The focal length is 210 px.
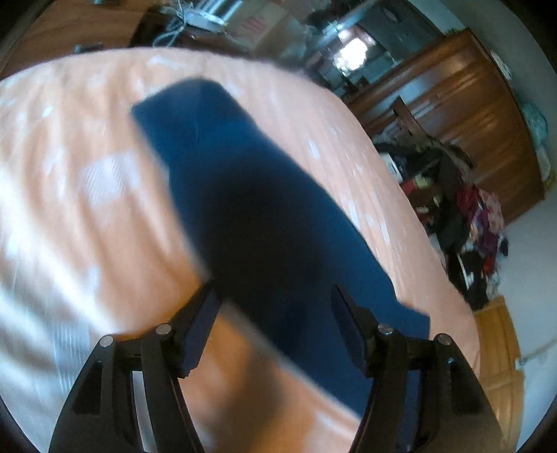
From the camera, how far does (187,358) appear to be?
0.200ft

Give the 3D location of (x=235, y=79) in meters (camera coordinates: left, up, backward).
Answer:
(0.049, 0.180, -0.203)

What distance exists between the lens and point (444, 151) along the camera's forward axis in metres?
1.085

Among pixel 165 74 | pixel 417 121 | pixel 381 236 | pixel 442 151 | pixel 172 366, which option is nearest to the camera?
pixel 172 366

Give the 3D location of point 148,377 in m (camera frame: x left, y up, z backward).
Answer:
(0.038, -0.043, -0.044)

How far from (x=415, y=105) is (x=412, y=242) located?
1.613 metres

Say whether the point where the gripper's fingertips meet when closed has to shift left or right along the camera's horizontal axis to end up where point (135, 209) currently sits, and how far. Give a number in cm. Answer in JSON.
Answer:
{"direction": "left", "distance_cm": 6.2}

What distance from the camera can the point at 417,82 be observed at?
121.6cm

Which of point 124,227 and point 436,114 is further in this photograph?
point 436,114

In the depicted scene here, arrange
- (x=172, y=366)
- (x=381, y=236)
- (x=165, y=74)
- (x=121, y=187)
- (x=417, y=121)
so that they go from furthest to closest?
(x=417, y=121), (x=381, y=236), (x=165, y=74), (x=121, y=187), (x=172, y=366)

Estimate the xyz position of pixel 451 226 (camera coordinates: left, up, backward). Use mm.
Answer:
(-1280, 40, -1184)

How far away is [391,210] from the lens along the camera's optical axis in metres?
0.458

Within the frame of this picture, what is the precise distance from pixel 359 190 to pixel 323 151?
8.8cm

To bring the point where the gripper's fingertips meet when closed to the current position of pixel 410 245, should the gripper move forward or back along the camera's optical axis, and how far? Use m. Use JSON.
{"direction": "forward", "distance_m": 0.364}

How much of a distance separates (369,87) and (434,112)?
635 mm

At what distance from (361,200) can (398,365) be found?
11.15 inches

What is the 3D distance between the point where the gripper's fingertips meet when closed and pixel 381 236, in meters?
0.238

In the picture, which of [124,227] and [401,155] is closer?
[124,227]

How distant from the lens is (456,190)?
3.606 ft

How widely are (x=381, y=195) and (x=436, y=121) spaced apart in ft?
5.622

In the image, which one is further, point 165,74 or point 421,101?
point 421,101

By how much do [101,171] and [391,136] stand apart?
6.571ft

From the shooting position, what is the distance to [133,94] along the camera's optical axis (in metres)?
0.098

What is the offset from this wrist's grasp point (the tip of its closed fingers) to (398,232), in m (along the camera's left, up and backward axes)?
(-0.273, 0.034, -0.296)

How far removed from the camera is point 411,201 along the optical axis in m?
1.423

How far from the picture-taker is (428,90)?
120.5 centimetres

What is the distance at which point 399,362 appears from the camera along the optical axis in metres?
0.049
